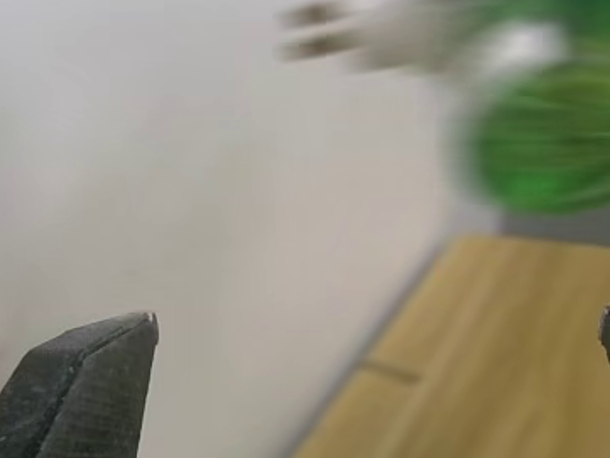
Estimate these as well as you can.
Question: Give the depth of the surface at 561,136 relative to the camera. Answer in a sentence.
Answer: Looking through the camera, the surface at 561,136 is about 13.8 centimeters away.

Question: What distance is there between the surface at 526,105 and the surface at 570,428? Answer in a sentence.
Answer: The surface at 570,428 lies at a distance from the surface at 526,105 of about 28.8 centimeters.

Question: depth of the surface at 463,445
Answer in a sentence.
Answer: The z-distance from the camera to the surface at 463,445 is 36.8 centimeters.

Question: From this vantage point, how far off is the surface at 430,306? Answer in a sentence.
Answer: The camera is separated from the surface at 430,306 by 51.6 centimeters.

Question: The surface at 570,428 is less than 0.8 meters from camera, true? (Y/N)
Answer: Y

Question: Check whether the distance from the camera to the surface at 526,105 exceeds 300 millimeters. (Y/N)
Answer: N

